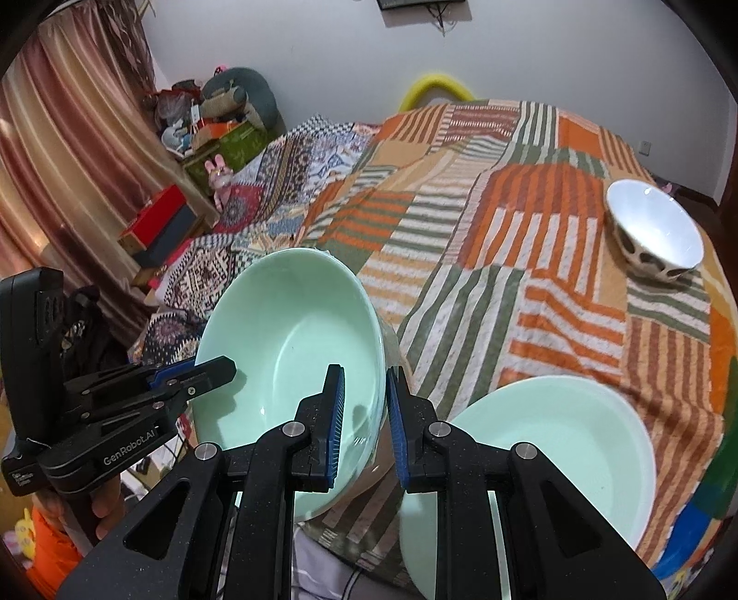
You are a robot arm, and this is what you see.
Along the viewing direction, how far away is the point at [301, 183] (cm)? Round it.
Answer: 80 centimetres
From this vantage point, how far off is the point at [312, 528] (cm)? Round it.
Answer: 18 centimetres
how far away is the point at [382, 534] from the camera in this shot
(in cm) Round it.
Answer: 16 centimetres
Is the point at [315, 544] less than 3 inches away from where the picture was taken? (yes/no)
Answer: No
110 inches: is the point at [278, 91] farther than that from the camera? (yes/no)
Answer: No
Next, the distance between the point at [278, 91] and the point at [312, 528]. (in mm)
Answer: 1799 millimetres
